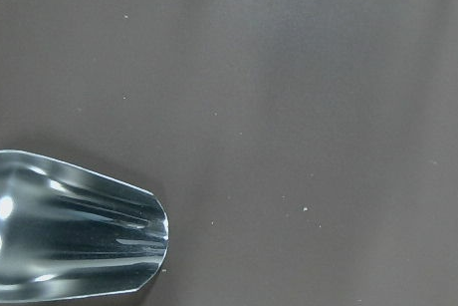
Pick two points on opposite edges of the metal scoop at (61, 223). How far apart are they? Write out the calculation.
True size ≈ 9.4 cm
Edge pixels: (61, 161), (61, 298)
Size in pixels = 298 - 161 = 137 px
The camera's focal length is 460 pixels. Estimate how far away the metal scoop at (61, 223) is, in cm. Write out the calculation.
Depth = focal length · true size / size in pixels = 460 · 9.4 / 137 = 31.6 cm
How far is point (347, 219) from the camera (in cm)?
35.5
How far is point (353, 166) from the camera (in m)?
0.359
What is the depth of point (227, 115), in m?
0.355
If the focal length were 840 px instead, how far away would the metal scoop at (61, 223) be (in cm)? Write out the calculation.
Depth = focal length · true size / size in pixels = 840 · 9.4 / 137 = 57.6 cm
